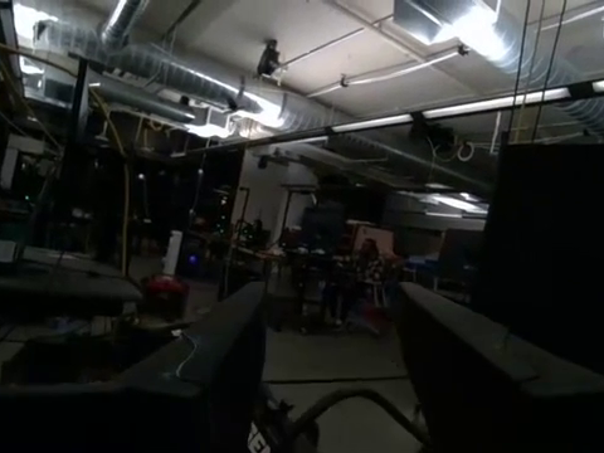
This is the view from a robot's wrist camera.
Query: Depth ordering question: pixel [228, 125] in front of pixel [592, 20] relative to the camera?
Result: No.
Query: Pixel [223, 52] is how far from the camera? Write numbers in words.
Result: Four hundred thirty-two centimetres.
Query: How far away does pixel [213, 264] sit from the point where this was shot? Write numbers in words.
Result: Five hundred thirty centimetres.
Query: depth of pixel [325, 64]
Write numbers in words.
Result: Four hundred fourteen centimetres.
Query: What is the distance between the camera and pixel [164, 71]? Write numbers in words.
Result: Four hundred twenty-nine centimetres.
